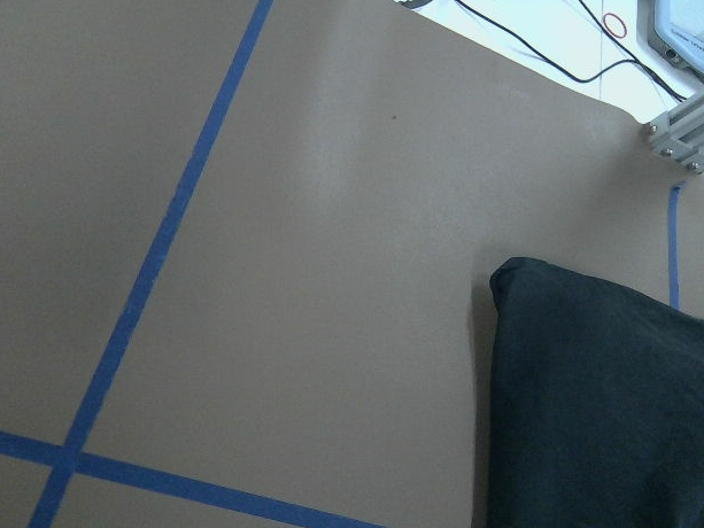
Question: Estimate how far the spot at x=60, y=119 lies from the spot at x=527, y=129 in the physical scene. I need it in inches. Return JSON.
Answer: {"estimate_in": 13.9}

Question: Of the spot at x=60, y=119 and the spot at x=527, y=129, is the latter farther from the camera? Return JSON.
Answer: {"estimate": true}

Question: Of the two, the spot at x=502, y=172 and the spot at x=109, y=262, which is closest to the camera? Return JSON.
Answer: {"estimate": "spot at x=109, y=262"}

